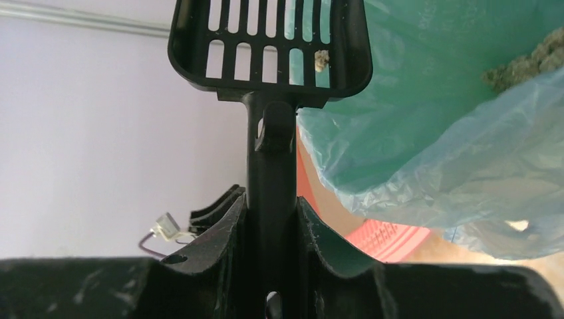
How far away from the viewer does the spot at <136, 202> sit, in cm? 83.7 centimeters
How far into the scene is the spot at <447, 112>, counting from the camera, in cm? 26.6 centimeters
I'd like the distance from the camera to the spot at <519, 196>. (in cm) 13.4 centimeters
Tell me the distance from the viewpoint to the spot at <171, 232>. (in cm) 54.2 centimeters
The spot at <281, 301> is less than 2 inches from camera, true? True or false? false
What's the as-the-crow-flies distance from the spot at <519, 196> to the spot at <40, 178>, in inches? 38.2 inches
